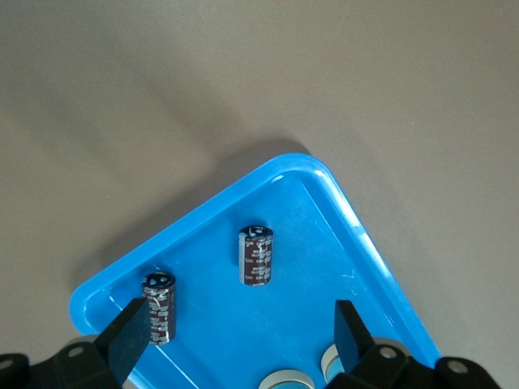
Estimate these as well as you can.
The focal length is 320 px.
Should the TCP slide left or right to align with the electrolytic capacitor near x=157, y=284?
left
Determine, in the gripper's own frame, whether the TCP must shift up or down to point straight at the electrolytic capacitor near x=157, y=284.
down
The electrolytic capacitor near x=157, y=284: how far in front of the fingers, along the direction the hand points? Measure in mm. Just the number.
112
